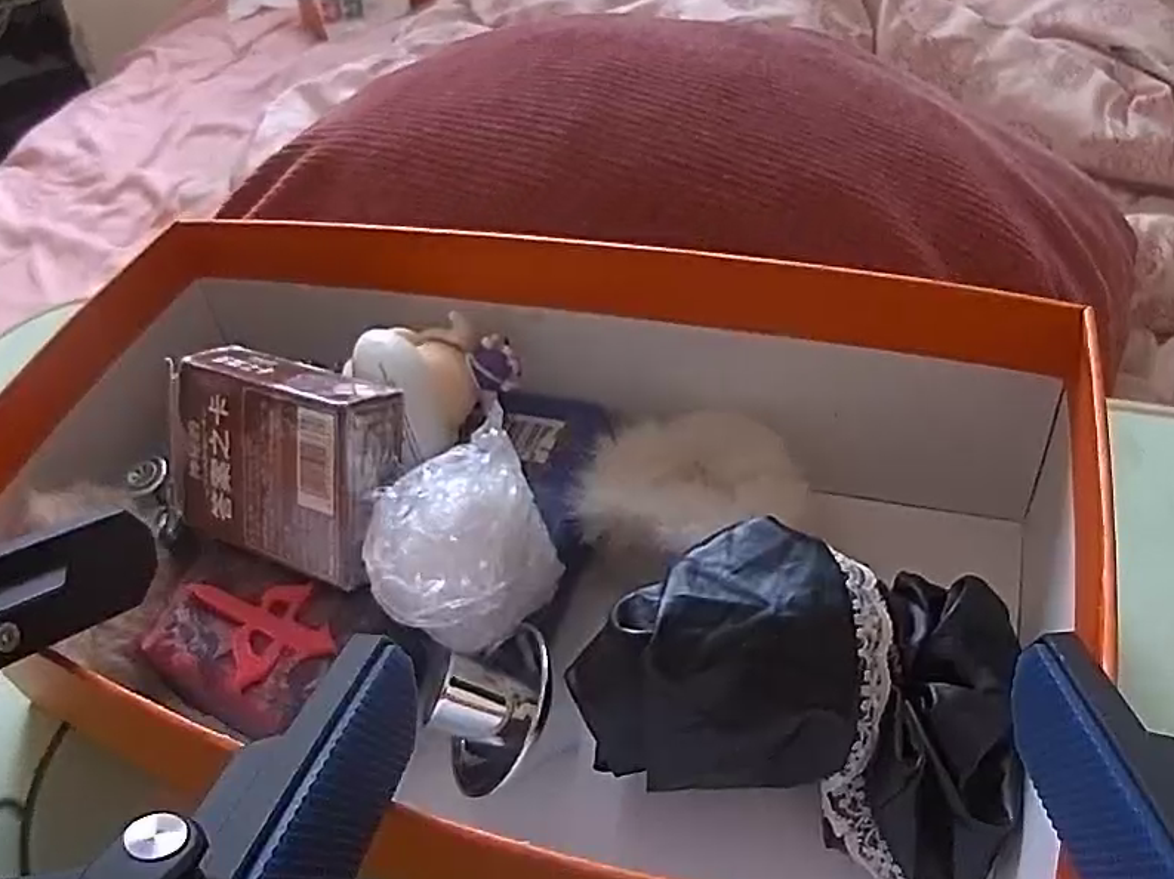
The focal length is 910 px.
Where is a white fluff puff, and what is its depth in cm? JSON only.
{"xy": [659, 486], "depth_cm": 19.8}
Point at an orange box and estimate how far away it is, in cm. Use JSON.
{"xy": [948, 419], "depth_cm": 19.5}
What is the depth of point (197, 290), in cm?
23.3
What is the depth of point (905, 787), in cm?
14.1
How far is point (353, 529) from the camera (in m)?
0.17
